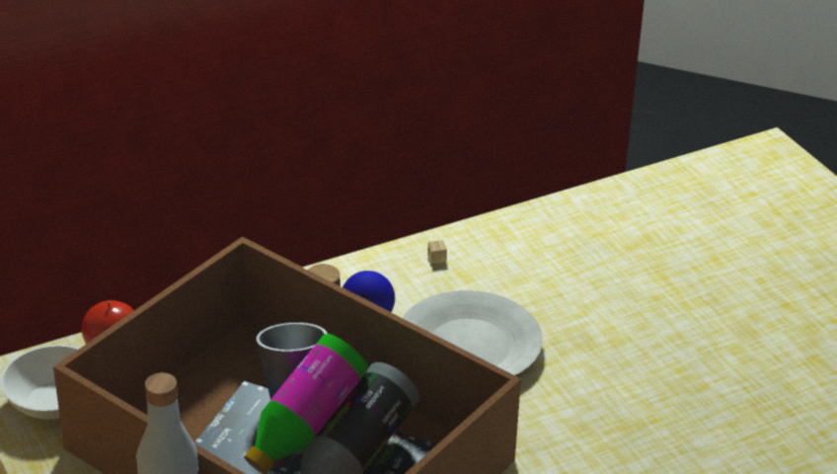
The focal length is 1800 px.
distance from camera to the bottle at pixel [306, 401] (m): 1.87
distance from camera to the plate at pixel [482, 326] (m): 2.17
distance from camera to the spot at [460, 207] (m): 2.85
distance from camera to the block at pixel [437, 252] (m): 2.27
